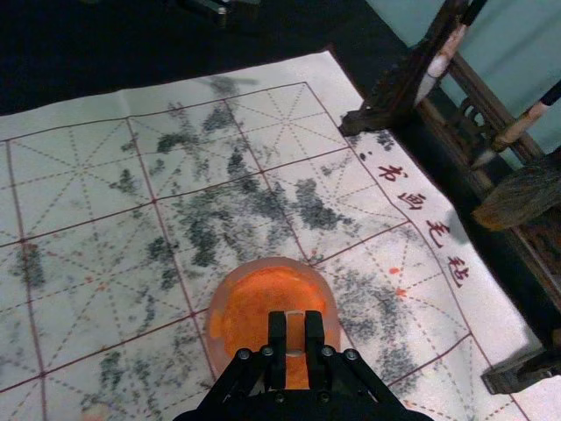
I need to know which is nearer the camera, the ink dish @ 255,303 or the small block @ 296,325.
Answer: small block
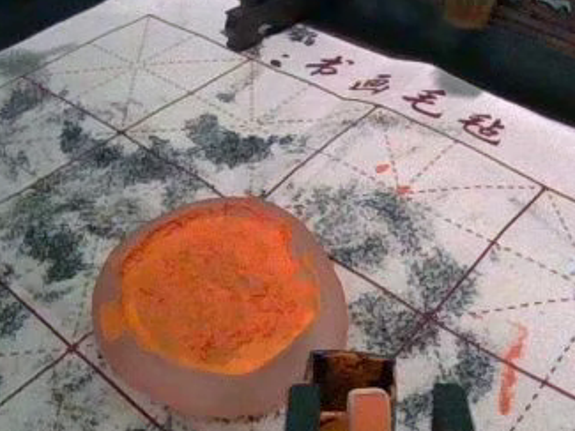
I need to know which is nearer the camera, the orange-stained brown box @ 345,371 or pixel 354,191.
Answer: orange-stained brown box @ 345,371
